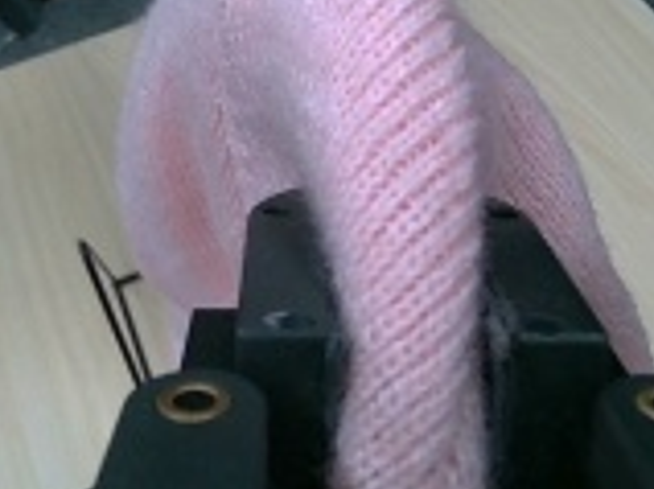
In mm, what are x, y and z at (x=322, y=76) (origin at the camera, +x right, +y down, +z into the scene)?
(-1, -17, 88)

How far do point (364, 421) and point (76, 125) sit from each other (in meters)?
0.545

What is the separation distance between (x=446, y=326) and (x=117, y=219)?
1.605 ft

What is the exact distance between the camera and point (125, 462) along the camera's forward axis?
6.5cm

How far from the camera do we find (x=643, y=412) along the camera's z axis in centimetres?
7.3

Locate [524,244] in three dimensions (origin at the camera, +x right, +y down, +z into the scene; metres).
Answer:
(0.021, 0.000, 0.098)

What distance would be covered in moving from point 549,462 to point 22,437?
0.442 m

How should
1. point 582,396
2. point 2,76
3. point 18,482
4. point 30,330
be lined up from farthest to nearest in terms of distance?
point 2,76 → point 30,330 → point 18,482 → point 582,396

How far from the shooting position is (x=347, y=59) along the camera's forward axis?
86 mm

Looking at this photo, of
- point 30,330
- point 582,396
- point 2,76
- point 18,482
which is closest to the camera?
point 582,396

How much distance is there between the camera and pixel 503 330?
83 mm

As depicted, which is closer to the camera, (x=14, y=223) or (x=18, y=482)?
(x=18, y=482)

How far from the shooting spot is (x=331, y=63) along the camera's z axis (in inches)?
3.44

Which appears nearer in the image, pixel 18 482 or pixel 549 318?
pixel 549 318

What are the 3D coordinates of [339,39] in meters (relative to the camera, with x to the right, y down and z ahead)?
(0.001, -0.020, 0.087)

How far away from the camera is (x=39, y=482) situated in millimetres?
464

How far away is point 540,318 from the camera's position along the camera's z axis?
0.272ft

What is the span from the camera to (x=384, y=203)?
0.275 feet

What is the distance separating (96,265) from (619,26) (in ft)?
1.306

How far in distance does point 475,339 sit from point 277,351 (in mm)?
18

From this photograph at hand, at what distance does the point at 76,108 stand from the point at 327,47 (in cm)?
54.3

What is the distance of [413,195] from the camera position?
8.3 cm

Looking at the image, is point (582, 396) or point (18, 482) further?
point (18, 482)
